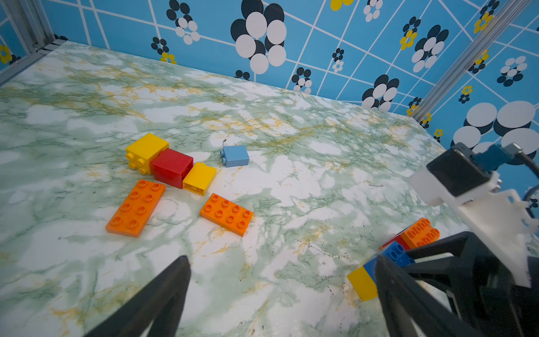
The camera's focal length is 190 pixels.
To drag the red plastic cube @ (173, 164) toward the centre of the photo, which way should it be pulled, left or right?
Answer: right
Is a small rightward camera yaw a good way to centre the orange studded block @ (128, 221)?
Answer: no
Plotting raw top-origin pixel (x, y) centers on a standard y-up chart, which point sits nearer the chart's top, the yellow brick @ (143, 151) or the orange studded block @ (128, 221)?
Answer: the orange studded block
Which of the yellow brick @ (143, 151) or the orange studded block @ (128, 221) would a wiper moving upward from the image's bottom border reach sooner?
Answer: the orange studded block
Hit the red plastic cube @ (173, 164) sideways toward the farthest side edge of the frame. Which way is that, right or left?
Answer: right
